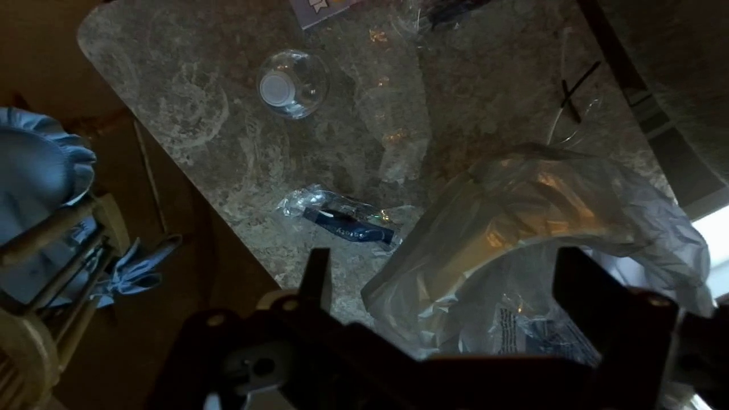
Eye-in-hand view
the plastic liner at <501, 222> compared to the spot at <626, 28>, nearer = the plastic liner at <501, 222>
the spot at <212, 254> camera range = 48.6 inches
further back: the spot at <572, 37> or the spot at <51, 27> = the spot at <51, 27>
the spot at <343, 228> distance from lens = 21.1 inches
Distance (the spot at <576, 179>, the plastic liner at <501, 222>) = 2.6 inches
